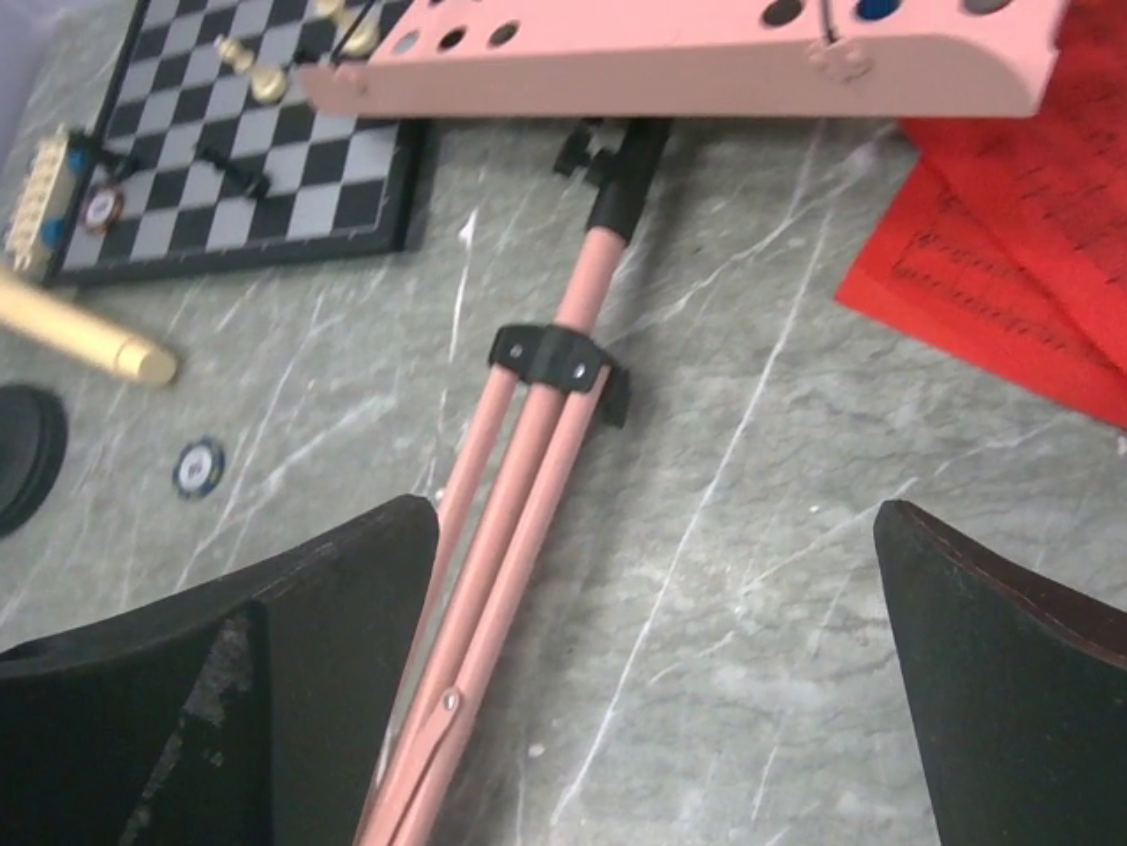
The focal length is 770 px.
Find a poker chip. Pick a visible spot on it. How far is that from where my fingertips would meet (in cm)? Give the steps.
Where the fingertips would meet: at (649, 516), depth ≈ 14.9 cm
Poker chip: at (201, 459), depth ≈ 47.7 cm
Ahead = object depth - fingertip depth = 47.7 - 14.9 = 32.8 cm
Right of the fingertips ≈ -29.5 cm
Down from the fingertips ≈ 0.6 cm
Total distance = sqrt(ahead^2 + right^2 + down^2) = sqrt(32.8^2 + (-29.5)^2 + 0.6^2) = 44.1 cm
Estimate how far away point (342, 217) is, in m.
0.472
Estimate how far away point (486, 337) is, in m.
0.434
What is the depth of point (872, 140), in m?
0.390
